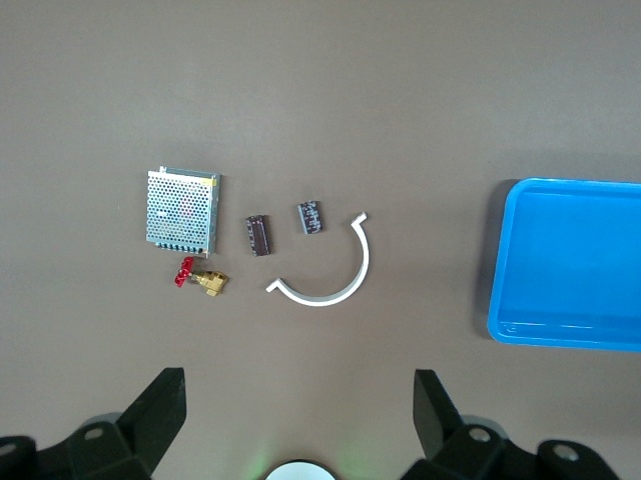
Q1. From this photo, how wide is the perforated metal box seen at 181,195? I need it in centimeters. Number only.
A1. 10.5

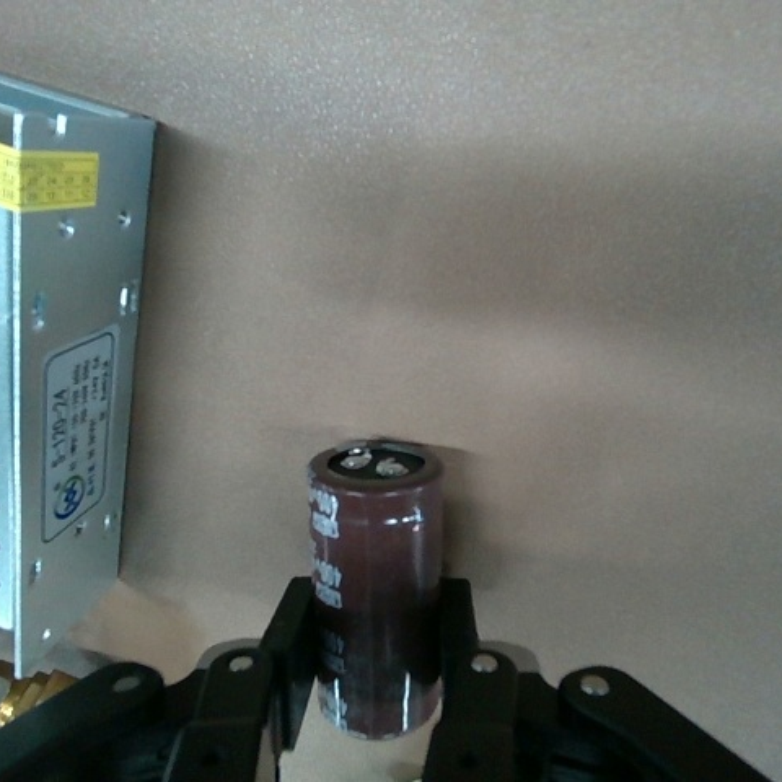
Q2. From this photo, how wide is the capacitor? I need it in centimeters. Number only.
A2. 2.7

